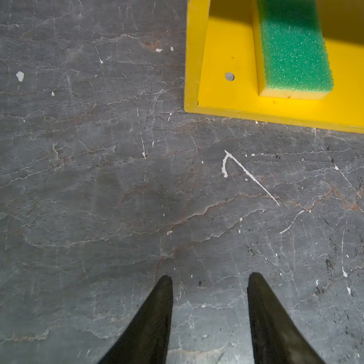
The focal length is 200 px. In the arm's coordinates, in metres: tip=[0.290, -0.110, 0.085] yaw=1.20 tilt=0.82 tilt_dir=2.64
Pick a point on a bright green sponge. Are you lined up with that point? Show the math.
Bright green sponge: pixel (294, 47)
Spot straight below the gripper: (197, 274)
Error right in the picture ≈ 0.090 m
Error up in the picture ≈ 0.194 m
Picture right, in the arm's axes = (cos(yaw), sin(yaw)) = (cos(1.20), sin(1.20)) = (0.362, 0.932)
Picture up, in the arm's axes = (-sin(yaw), cos(yaw)) = (-0.932, 0.362)
Move = error right × picture right + error up × picture up = 0.090 × (0.362, 0.932) + 0.194 × (-0.932, 0.362) = (-0.148, 0.154) m
Goal = tip + move = (0.290, -0.110) + (-0.148, 0.154) = (0.142, 0.044) m
Distance to move = √((-0.148)² + 0.154²) = 0.214 m
Lined up (within 0.02 m)? 0.214 ≥ 0.02, so no
